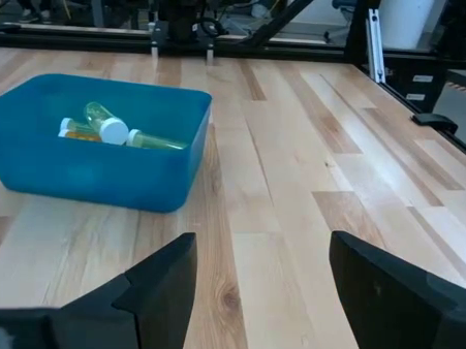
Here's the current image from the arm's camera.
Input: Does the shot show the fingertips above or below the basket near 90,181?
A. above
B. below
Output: B.
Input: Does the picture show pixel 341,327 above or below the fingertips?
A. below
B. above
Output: A.
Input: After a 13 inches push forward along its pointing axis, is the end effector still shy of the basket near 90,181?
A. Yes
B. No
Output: B.
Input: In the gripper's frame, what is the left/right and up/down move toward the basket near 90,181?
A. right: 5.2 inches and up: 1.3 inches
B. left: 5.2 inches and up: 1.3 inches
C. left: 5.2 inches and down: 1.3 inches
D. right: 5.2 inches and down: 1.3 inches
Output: C.
